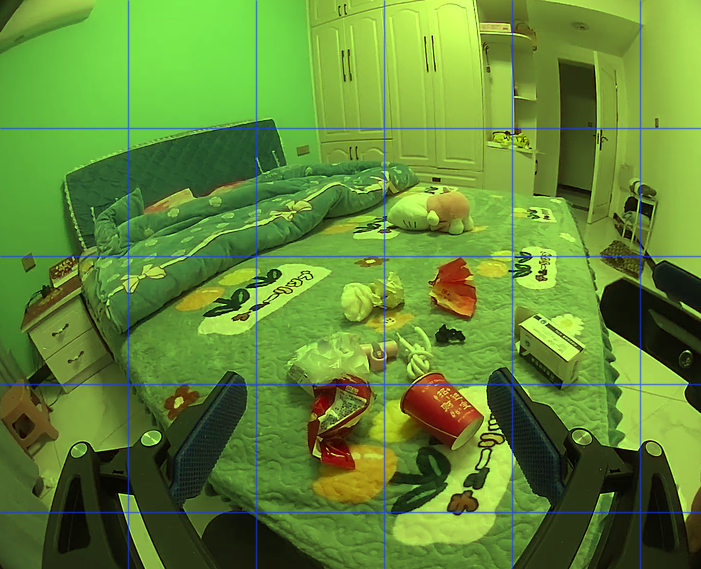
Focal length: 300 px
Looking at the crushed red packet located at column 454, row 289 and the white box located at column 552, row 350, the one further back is the crushed red packet.
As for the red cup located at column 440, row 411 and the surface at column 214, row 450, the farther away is the red cup located at column 440, row 411.
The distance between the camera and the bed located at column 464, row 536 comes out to 19.5 centimetres.
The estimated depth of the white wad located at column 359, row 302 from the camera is 54.1 centimetres.
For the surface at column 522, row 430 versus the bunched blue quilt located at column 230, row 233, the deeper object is the bunched blue quilt located at column 230, row 233.
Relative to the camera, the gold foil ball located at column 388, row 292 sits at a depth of 54.2 centimetres.
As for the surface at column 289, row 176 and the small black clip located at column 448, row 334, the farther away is the surface at column 289, row 176.
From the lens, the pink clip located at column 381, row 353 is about 43.8 centimetres away.
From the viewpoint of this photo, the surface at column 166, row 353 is 50.6 centimetres away.
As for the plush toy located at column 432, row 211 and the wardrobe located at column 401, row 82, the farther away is the wardrobe.
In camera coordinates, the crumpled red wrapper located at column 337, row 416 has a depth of 32.1 centimetres.
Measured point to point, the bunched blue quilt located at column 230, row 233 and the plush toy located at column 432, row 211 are 61.2 centimetres apart.
